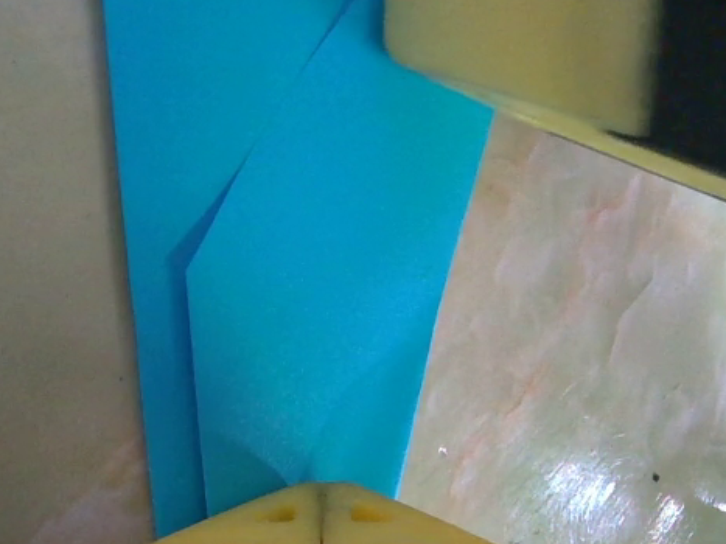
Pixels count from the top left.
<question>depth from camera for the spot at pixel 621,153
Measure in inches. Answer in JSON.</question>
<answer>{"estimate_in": 3.0}</answer>
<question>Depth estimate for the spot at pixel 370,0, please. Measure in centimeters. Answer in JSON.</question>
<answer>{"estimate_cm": 9.0}</answer>
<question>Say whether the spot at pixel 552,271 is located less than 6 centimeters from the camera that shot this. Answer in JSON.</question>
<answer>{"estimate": false}</answer>
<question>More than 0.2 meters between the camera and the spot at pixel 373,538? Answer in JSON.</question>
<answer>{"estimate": false}</answer>
